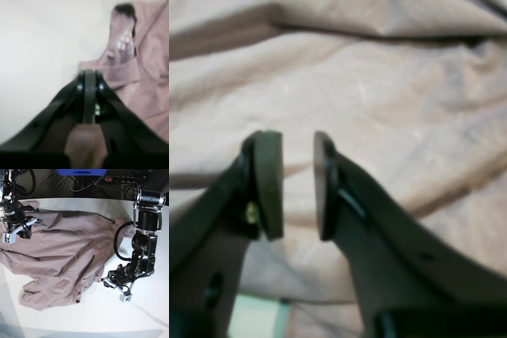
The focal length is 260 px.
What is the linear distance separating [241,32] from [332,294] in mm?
202

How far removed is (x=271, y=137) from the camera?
9.7 cm

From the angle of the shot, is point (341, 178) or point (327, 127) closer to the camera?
point (341, 178)

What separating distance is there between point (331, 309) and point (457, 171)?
0.12 metres

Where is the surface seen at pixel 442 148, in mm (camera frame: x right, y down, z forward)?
(67, -13, 182)

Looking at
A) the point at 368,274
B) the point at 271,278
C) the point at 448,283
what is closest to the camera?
the point at 448,283

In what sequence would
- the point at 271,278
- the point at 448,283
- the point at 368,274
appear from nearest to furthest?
the point at 448,283, the point at 368,274, the point at 271,278

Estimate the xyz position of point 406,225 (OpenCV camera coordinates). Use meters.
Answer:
(0.017, 0.015, 0.071)

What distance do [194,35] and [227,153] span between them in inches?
3.98

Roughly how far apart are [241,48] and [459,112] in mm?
167

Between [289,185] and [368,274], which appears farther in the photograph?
[289,185]

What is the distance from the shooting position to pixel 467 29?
0.19 meters

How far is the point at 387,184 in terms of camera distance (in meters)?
0.18

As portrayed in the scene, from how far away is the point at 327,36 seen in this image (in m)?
0.20

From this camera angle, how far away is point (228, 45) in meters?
0.19

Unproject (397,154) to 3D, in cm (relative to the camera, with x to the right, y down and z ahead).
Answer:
(3.8, -1.0, 18.3)

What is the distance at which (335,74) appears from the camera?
0.19m

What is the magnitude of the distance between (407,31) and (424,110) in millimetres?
60

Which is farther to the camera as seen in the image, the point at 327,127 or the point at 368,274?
the point at 327,127

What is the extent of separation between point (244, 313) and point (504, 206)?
0.18m

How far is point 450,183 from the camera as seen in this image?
17.7 centimetres

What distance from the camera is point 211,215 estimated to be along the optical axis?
0.07 meters

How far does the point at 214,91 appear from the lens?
0.19 meters
